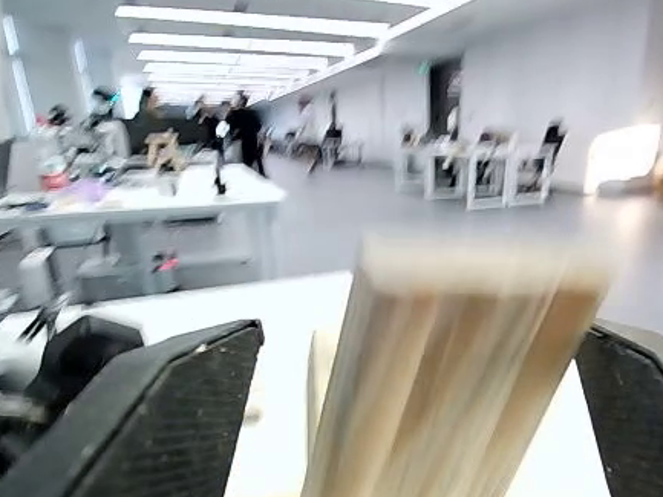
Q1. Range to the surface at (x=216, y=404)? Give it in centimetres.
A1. Depth: 8.5 cm.

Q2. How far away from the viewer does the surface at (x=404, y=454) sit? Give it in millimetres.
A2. That's 81 mm.

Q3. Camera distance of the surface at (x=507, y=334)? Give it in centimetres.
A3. It's about 7.5 cm away.

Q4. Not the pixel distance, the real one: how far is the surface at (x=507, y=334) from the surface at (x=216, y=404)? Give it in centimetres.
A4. Just about 5.3 cm.

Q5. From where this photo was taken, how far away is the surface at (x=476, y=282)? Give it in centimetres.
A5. 7.2 cm or so.

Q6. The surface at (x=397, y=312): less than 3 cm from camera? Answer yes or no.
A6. No

